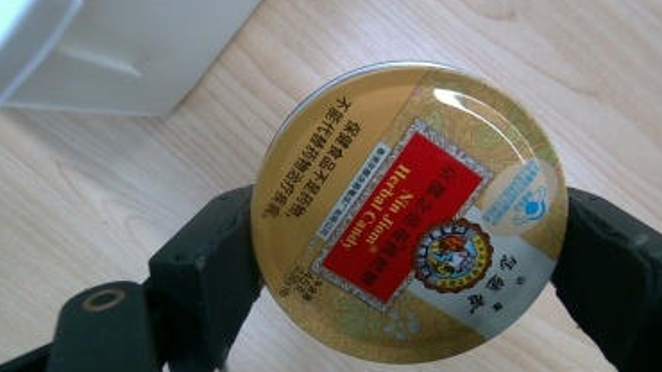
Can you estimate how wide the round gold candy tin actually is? 6.6 centimeters
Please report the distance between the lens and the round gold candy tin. 8.0 centimeters
